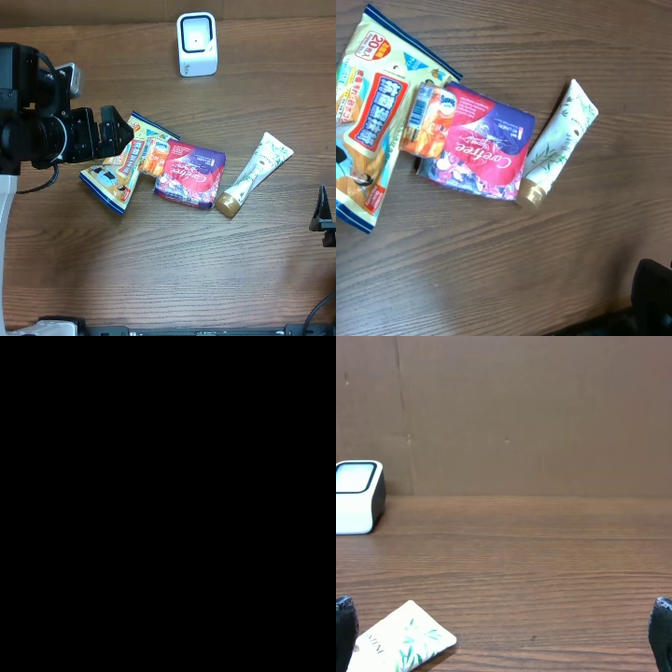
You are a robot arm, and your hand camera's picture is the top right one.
How far do the fingertips need to slide left or right to match up with the gold cap @ (x=532, y=194) in millimeters?
Roughly 89 mm right for the gold cap @ (x=532, y=194).
With a tolerance of 37 mm, is the gripper pointed at the small orange packet @ (x=425, y=119)?
No
Looking at the gripper, is the purple packet @ (x=480, y=141) off to its left or its right?
I'd say right.
Along the approach direction, how far is the gold cap @ (x=532, y=194) past the fingertips in millimeters?
288 mm ahead.
